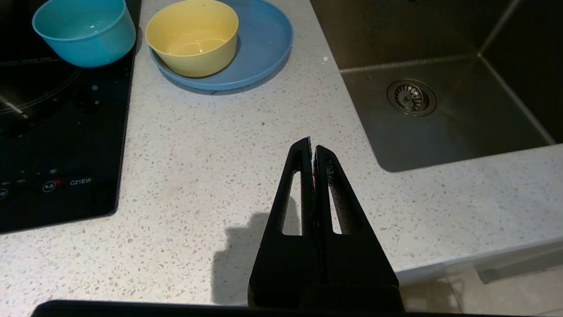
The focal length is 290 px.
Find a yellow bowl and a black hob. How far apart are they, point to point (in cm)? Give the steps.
Yellow bowl: at (190, 32), depth ≈ 41.5 cm
Black hob: at (63, 100), depth ≈ 36.2 cm
Offset in the image plane ≈ 18.4 cm
Depth offset = 41.5 − 36.2 = 5.3 cm
Straight-line distance = √(offset in the image plane² + depth offset²) = √(18.4² + 5.3²) = 19.1 cm
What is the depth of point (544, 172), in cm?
31.5
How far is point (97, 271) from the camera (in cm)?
26.2
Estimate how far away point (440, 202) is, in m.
0.299
